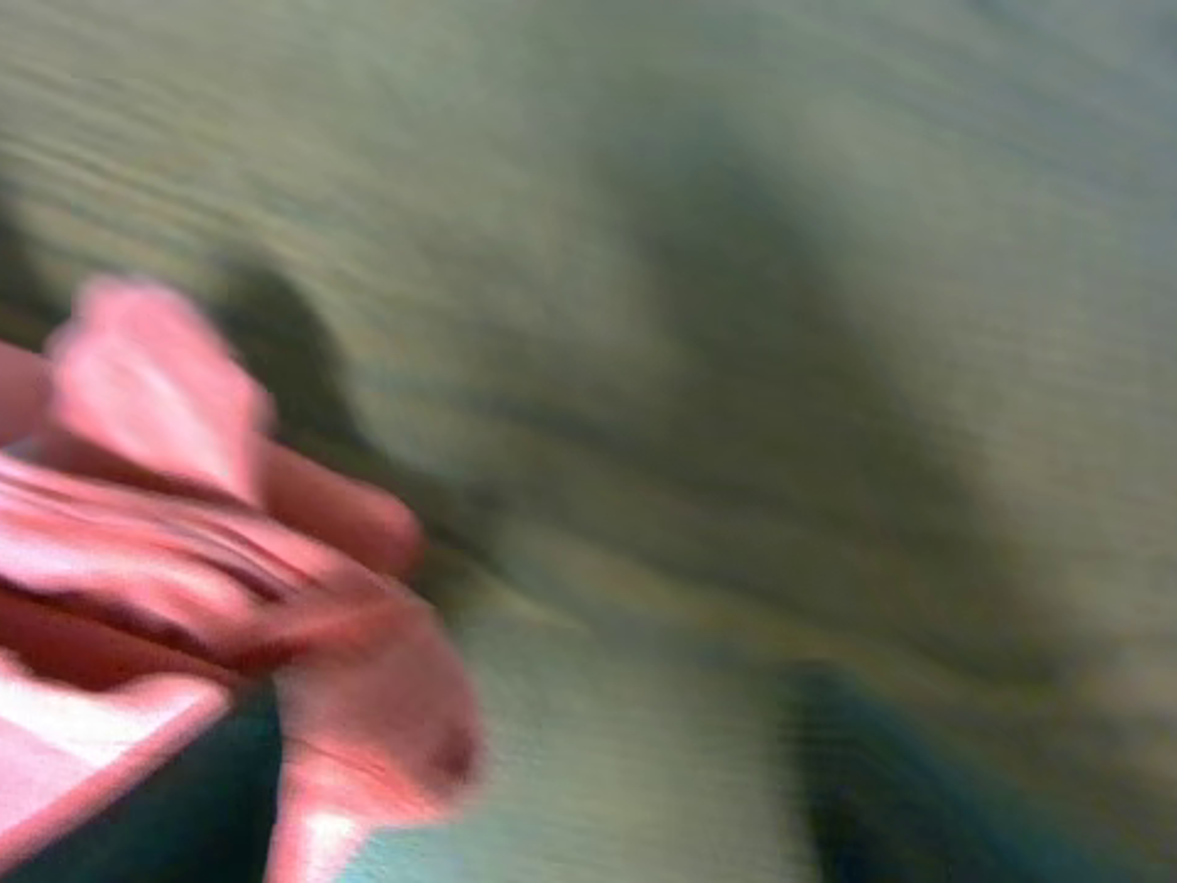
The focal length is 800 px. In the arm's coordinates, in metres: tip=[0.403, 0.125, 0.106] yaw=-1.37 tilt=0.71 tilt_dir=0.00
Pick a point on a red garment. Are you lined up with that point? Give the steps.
Red garment: pixel (158, 562)
Spot straight below the gripper: (465, 691)
Offset right in the image ≈ -0.066 m
Offset up in the image ≈ 0.026 m
Image right, in the arm's axes = (cos(yaw), sin(yaw)) = (cos(-1.37), sin(-1.37)) = (0.199, -0.980)
Image up, in the arm's axes = (-sin(yaw), cos(yaw)) = (0.980, 0.199)
Move = offset right × image right + offset up × image up = -0.066 × (0.199, -0.980) + 0.026 × (0.980, 0.199) = (0.012, 0.070) m
New position = tip + move = (0.403, 0.125) + (0.012, 0.070) = (0.415, 0.195) m
Length of the move = √(0.012² + 0.070²) = 0.071 m
Lined up (within 0.02 m)? 0.071 ≥ 0.02, so no
